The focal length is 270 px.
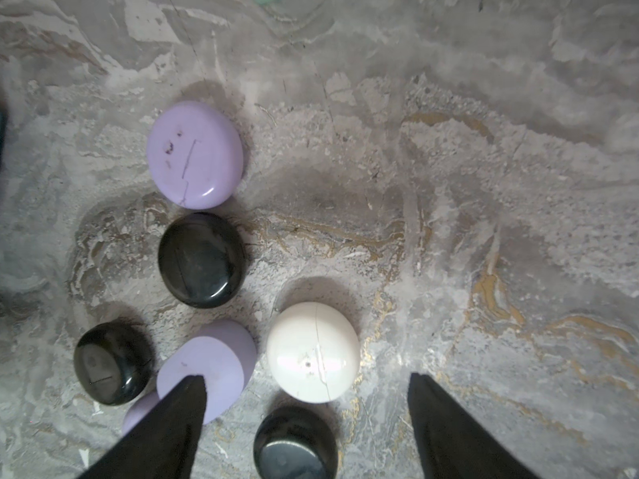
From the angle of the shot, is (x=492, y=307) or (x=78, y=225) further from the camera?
(x=78, y=225)

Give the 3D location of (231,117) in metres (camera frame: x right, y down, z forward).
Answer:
(-0.047, -0.060, 0.138)

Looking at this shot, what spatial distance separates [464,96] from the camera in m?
0.119

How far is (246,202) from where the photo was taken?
145 millimetres

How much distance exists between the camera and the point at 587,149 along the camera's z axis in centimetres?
11.6

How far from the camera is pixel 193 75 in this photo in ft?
0.452

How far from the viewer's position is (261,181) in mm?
141

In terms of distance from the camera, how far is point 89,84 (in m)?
0.149

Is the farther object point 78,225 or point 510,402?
point 78,225

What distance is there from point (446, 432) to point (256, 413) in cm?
13.3

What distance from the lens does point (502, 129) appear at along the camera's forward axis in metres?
0.119

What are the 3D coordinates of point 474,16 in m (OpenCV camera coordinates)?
(0.065, -0.088, 0.114)

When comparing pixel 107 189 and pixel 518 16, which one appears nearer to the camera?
pixel 518 16

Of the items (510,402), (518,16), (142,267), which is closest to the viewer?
(518,16)

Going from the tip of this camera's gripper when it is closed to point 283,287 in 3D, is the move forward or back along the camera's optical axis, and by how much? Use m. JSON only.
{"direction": "forward", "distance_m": 0.054}

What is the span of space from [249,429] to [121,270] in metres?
0.125

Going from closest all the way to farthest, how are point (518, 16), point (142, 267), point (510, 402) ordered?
point (518, 16)
point (510, 402)
point (142, 267)

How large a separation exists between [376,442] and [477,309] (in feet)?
0.301

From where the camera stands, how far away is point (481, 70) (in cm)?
11.7

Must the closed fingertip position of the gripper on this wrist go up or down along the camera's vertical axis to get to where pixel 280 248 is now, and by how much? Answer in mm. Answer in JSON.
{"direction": "up", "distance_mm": 45}

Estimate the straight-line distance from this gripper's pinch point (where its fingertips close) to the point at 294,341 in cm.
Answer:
3.8

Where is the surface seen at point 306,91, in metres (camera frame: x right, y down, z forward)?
(-0.007, -0.068, 0.130)

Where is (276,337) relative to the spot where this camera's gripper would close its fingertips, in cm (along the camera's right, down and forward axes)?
(-1.9, -0.3, 4.0)

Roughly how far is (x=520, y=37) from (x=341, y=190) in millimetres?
93

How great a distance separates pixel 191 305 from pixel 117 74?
0.419 feet

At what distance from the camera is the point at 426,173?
0.127 meters

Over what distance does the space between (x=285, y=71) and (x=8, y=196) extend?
0.675 feet
